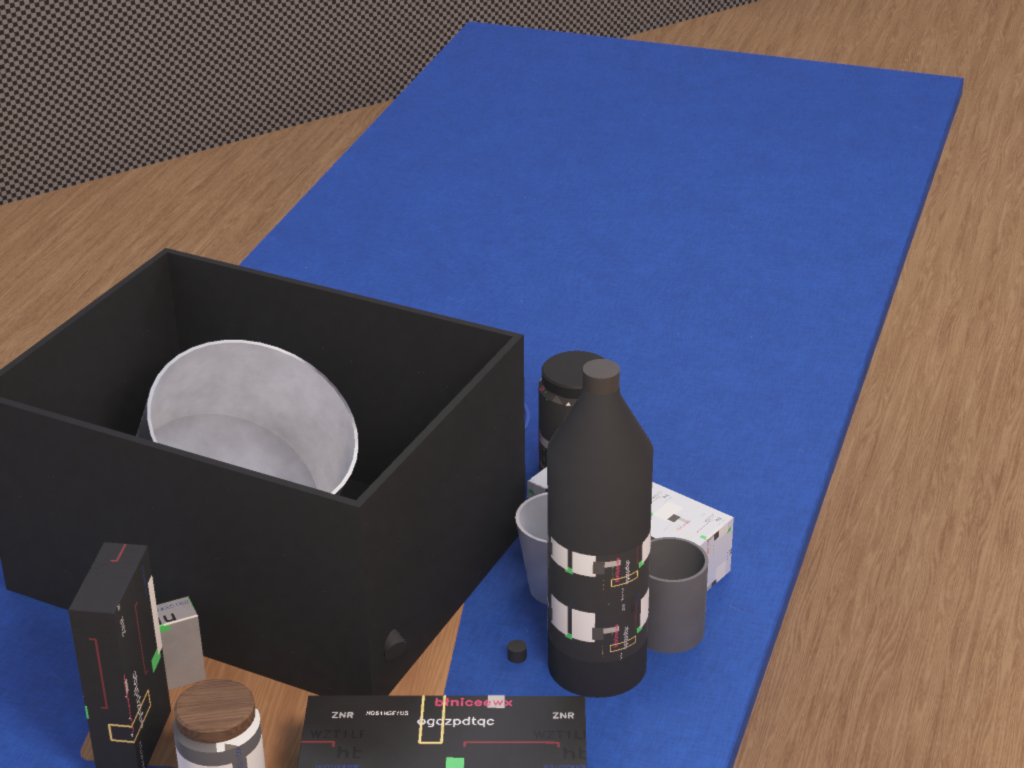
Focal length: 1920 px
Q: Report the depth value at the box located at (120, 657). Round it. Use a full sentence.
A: Relative to the camera, the box located at (120, 657) sits at a depth of 1.5 m.
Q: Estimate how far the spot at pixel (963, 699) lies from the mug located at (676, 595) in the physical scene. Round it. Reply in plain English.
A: Straight-line distance, the mug located at (676, 595) to the spot at pixel (963, 699): 1.5 m.
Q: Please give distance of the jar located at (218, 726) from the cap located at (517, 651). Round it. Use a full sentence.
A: The distance from the jar located at (218, 726) to the cap located at (517, 651) is 0.3 m.
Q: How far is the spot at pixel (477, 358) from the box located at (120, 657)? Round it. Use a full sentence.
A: Measured point to point, the spot at pixel (477, 358) and the box located at (120, 657) are 0.5 m apart.
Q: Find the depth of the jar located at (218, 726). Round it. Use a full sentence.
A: The z-distance from the camera to the jar located at (218, 726) is 1.5 m.
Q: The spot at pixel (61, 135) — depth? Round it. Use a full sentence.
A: The spot at pixel (61, 135) has a depth from the camera of 4.6 m.
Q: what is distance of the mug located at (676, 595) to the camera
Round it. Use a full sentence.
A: Looking through the camera, the mug located at (676, 595) is about 1.7 m away.
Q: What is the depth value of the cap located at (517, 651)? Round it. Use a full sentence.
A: The cap located at (517, 651) lies at roughly 1.7 m from the camera.
